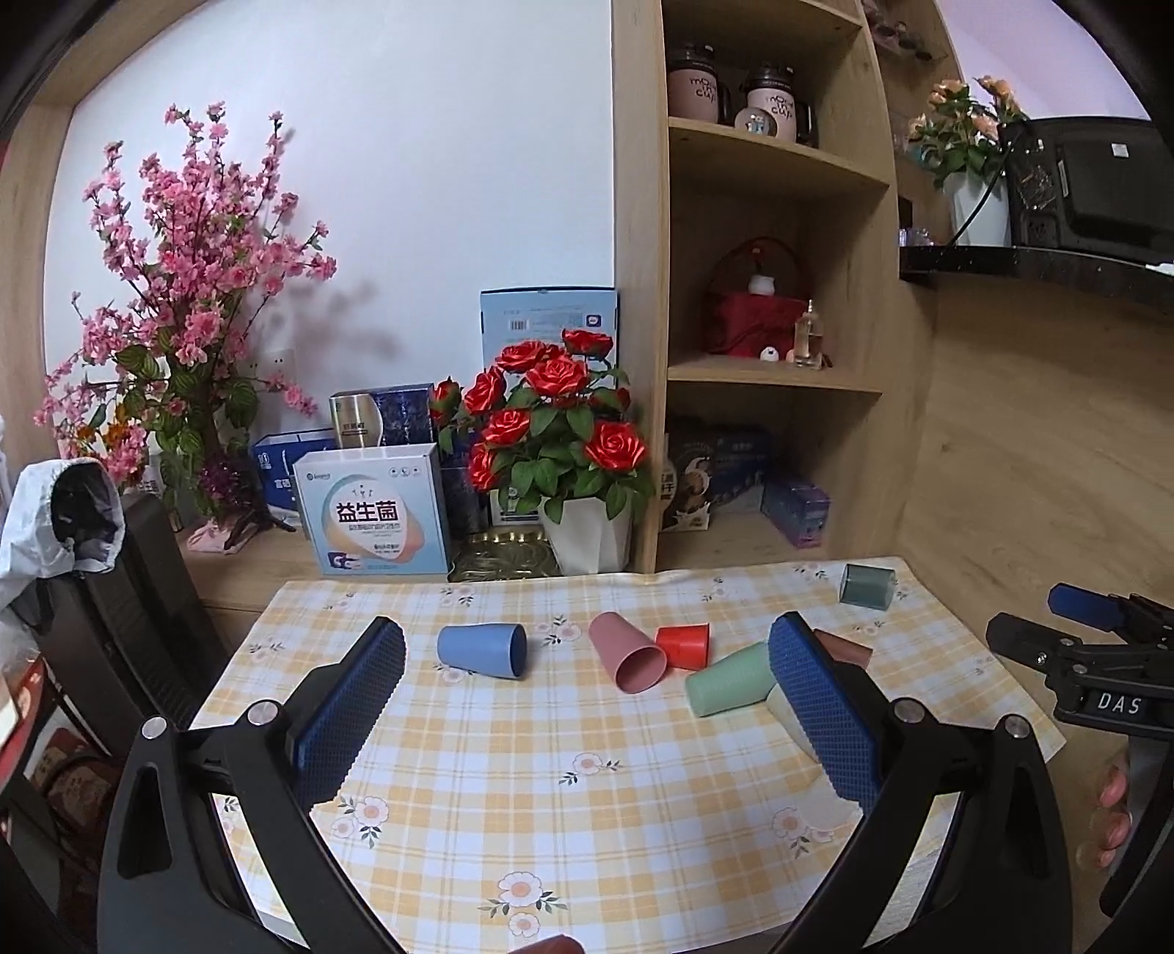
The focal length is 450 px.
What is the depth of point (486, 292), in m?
0.828
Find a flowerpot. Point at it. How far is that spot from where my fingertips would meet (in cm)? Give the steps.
Where the fingertips would meet: pixel (583, 605), depth ≈ 13.1 cm
Flowerpot: pixel (588, 541), depth ≈ 73.3 cm
Ahead = object depth − fingertip depth = 73.3 − 13.1 = 60.2 cm
Right of the fingertips ≈ 0.8 cm
Down from the fingertips ≈ 5.4 cm
Distance = √(ahead² + right² + down²) = √(60.2² + 0.8² + 5.4²) = 60.4 cm
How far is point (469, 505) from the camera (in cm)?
93.8
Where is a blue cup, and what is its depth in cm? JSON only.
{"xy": [486, 647], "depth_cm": 52.5}
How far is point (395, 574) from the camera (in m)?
0.812
